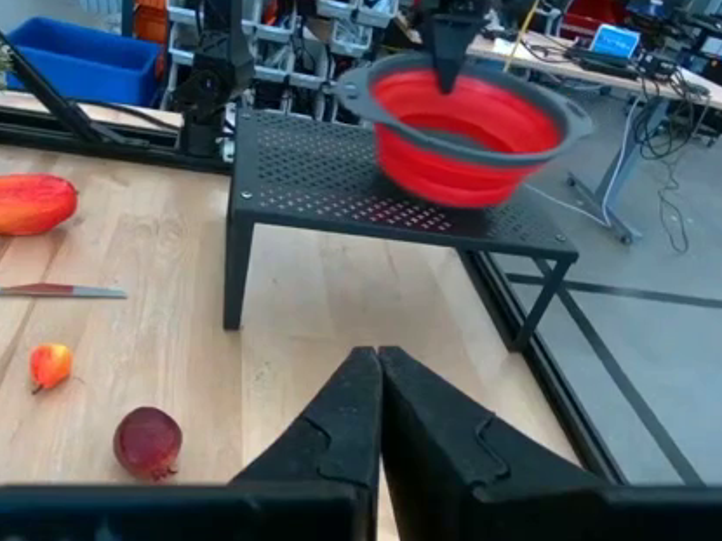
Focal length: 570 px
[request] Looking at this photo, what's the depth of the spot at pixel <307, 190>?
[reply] 49.9 cm.
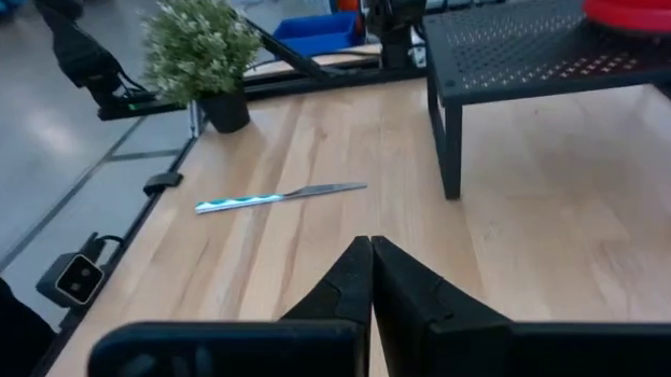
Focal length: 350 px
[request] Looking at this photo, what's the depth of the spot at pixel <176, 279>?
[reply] 39.3 cm.
